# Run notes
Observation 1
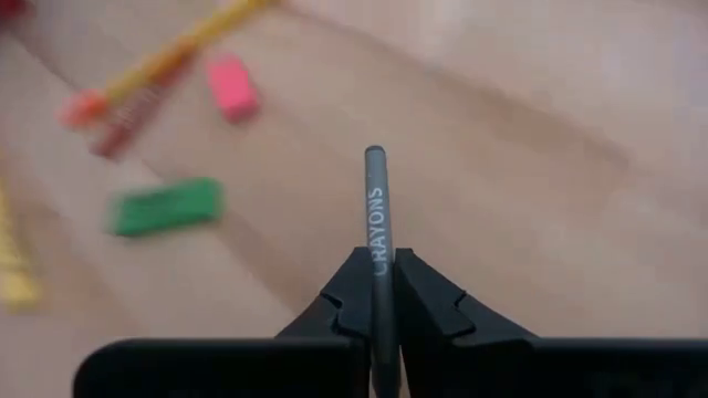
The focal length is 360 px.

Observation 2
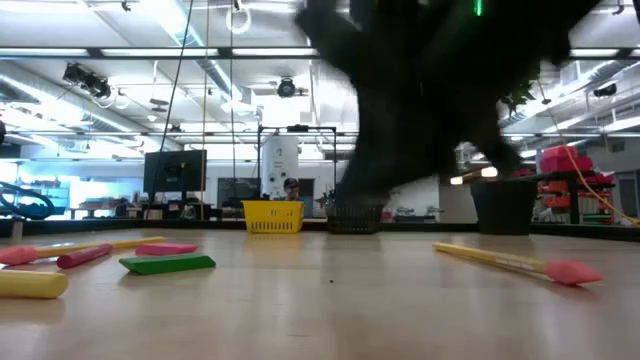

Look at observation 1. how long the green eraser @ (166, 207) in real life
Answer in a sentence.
It's 54 millimeters long.

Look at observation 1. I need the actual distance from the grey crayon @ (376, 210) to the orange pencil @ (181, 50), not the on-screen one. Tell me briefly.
~189 millimeters

